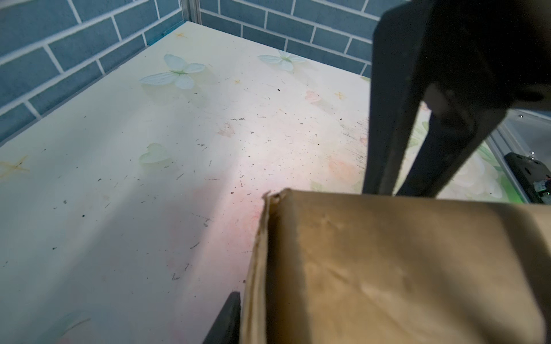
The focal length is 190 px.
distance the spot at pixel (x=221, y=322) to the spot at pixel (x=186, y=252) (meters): 0.135
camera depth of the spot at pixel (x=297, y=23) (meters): 0.486
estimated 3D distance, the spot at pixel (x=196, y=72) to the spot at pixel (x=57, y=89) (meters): 0.202
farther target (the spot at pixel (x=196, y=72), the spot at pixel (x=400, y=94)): spot at pixel (x=196, y=72)
